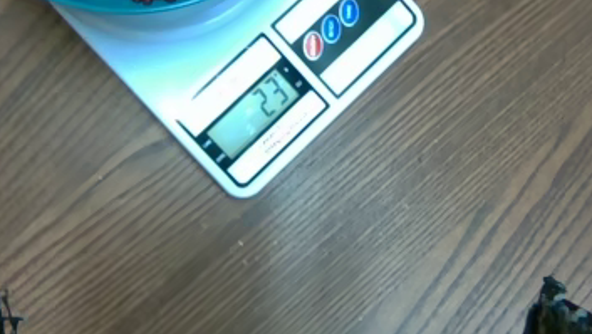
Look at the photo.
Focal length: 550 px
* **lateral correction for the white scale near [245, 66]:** Left
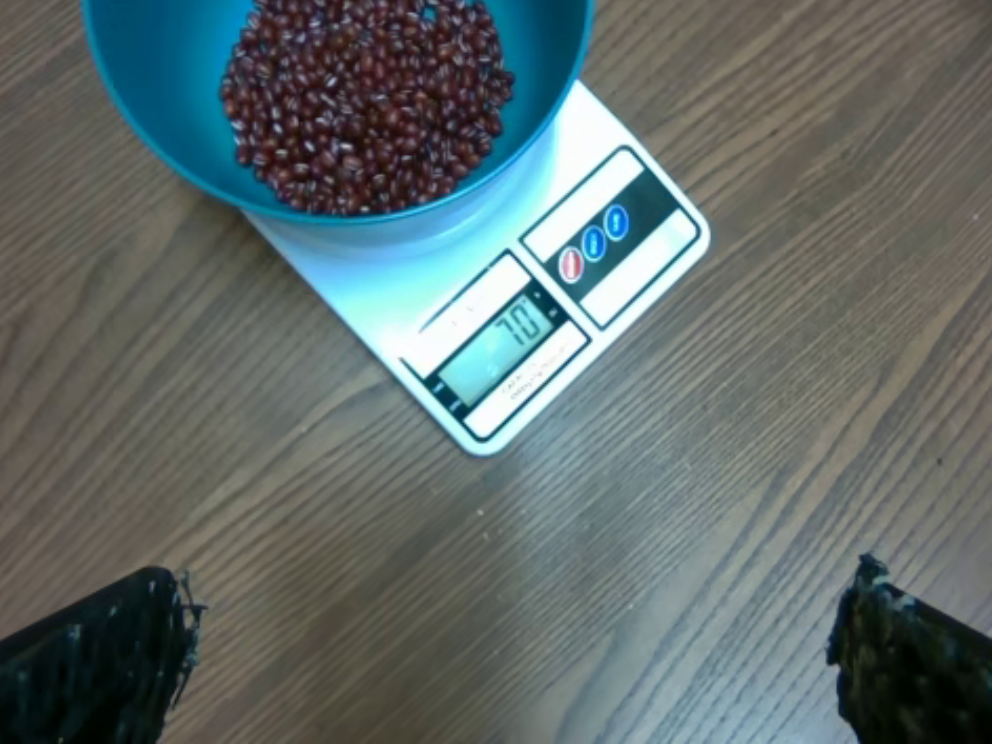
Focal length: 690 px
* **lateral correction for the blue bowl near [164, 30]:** Left
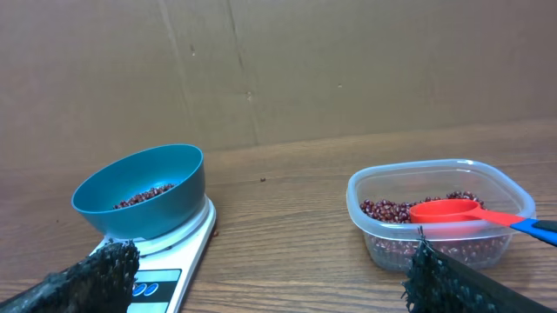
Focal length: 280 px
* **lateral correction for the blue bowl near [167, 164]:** Left
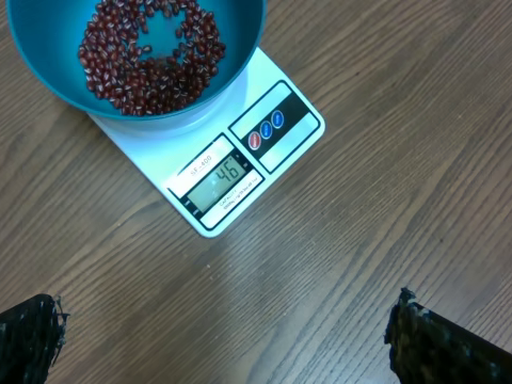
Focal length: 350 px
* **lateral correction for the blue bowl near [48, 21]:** Left
